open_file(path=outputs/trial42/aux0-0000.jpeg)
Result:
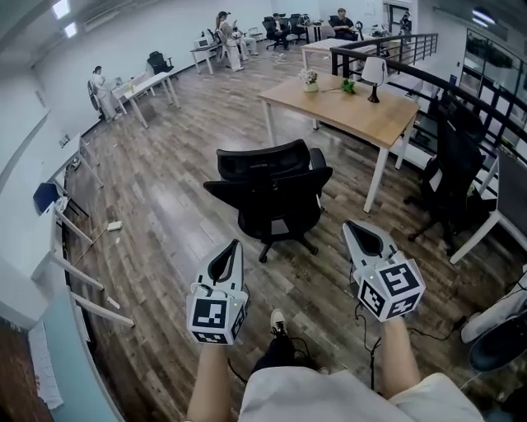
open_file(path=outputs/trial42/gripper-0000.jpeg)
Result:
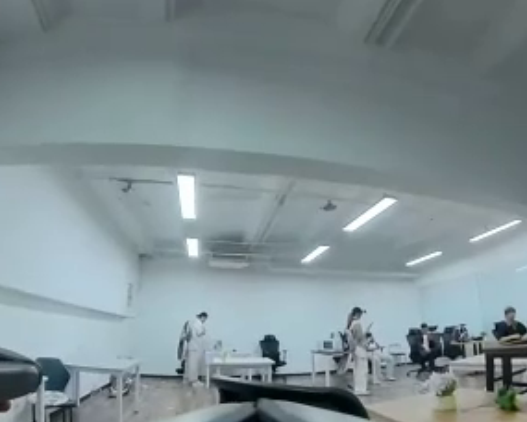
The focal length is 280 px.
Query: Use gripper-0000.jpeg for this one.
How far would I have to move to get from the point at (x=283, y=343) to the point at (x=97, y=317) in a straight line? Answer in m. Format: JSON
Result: {"estimate_m": 4.0}
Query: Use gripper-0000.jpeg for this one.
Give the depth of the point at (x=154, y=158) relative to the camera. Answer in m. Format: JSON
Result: {"estimate_m": 1.5}
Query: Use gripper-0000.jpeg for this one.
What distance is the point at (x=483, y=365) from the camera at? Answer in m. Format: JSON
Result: {"estimate_m": 2.1}
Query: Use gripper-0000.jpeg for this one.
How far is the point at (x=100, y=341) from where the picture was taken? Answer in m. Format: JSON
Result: {"estimate_m": 4.0}
